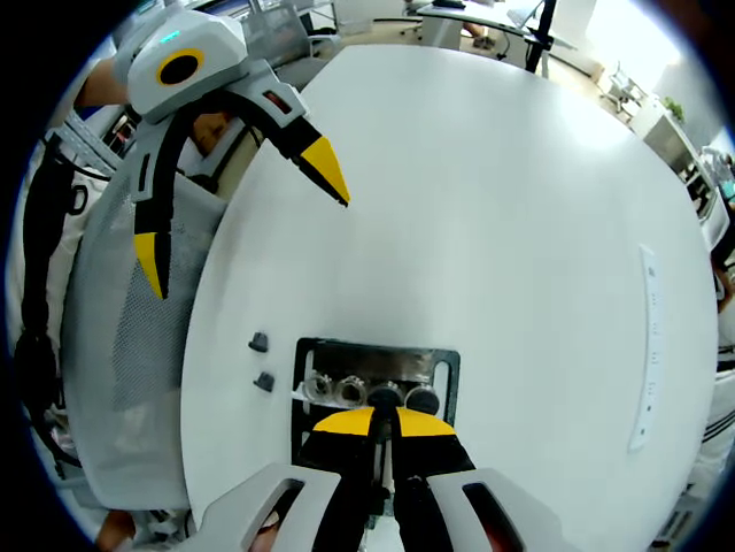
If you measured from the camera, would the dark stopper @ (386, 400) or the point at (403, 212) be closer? the dark stopper @ (386, 400)
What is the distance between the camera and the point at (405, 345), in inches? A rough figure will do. about 8 in
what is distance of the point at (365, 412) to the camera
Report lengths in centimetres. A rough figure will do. about 10 cm
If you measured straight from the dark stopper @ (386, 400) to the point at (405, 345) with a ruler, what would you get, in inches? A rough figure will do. about 3 in
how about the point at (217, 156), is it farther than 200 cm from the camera no
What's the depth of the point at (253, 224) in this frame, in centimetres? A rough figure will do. about 24 cm
